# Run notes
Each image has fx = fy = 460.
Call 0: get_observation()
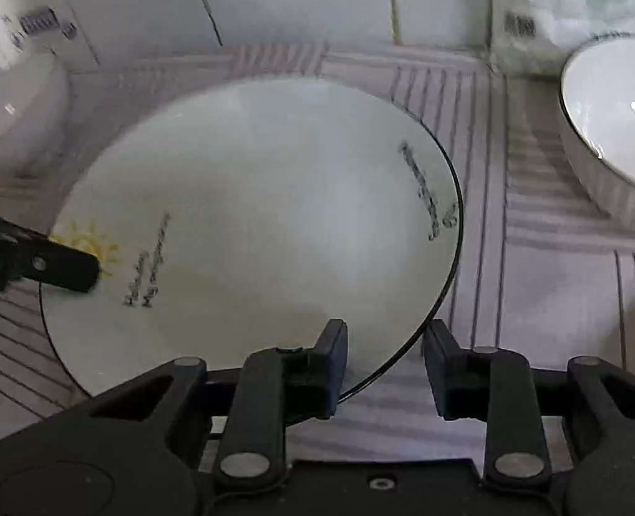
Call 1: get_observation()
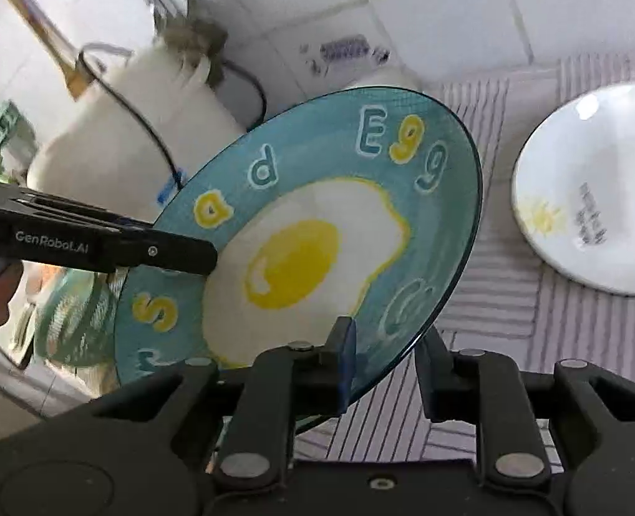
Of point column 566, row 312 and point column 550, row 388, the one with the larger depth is point column 566, row 312.
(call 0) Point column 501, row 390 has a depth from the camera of 7.7 cm.
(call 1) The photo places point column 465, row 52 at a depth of 45.0 cm.
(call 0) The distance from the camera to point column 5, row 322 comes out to 24.6 cm.
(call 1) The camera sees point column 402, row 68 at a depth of 50.6 cm.
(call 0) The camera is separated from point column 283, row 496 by 5.5 cm.
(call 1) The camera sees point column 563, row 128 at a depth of 32.2 cm.
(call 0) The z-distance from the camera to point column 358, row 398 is 18.1 cm.
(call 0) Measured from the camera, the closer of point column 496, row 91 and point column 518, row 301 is point column 518, row 301.
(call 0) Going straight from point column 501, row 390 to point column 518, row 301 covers 12.2 cm.
